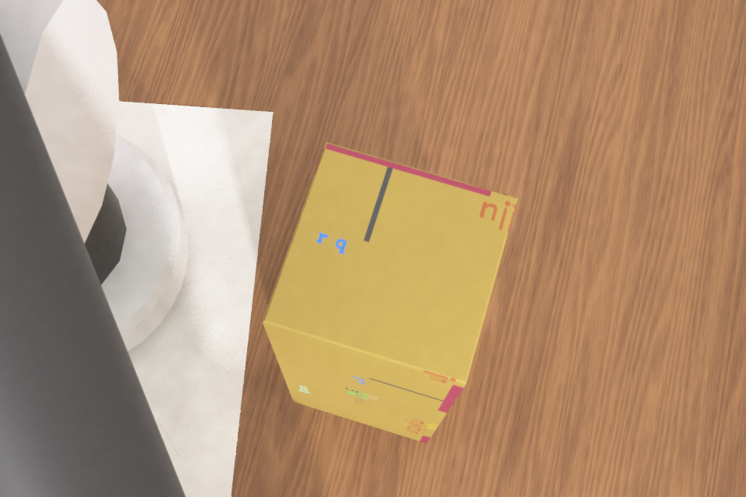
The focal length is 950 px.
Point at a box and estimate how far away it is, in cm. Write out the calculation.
Pixel: (385, 290)
Endpoints: (283, 265), (483, 323)
Span in pixels = √((483 − 283)² + (323 − 265)²) = 208 px
Physical span ≈ 7.5 cm
Distance = focal length × physical span ÷ span in pixels = 950 × 7.5 ÷ 208 = 34.3 cm
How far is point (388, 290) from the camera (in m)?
0.344
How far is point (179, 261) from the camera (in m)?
0.516
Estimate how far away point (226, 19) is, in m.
0.590
